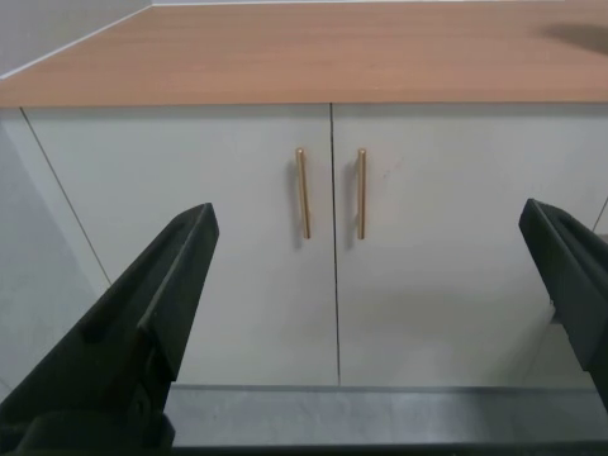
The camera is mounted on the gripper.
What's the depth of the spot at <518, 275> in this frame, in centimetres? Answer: 66.4
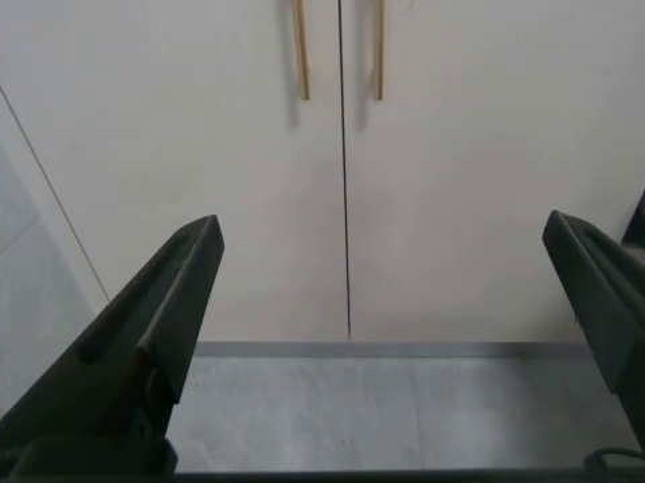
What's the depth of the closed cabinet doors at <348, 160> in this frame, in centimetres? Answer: 55.6
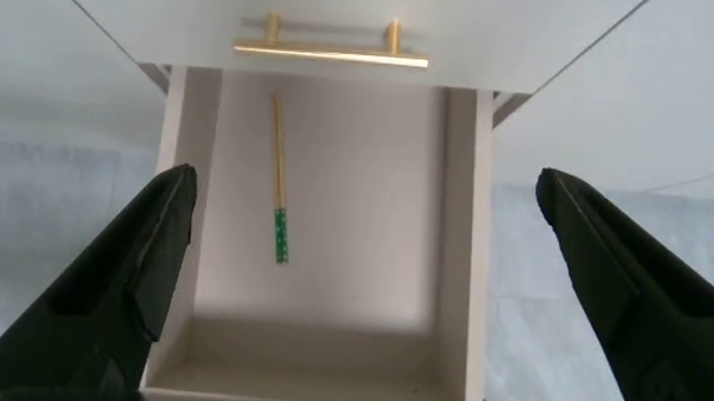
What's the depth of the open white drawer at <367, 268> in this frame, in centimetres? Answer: 61.2
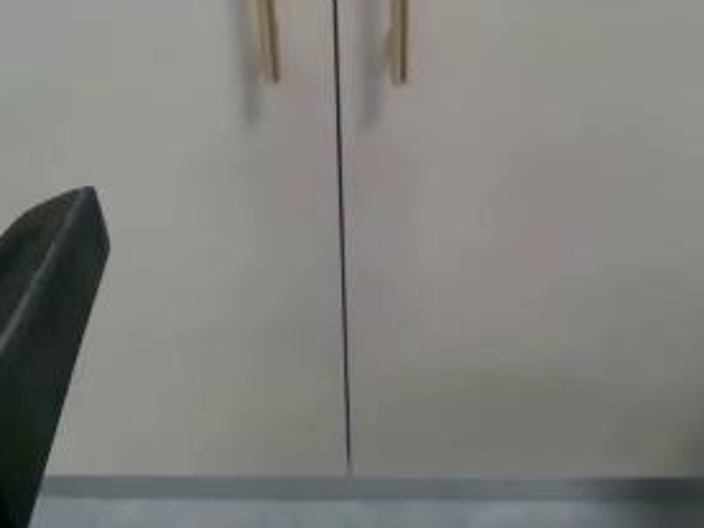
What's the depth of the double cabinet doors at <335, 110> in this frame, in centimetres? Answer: 56.4
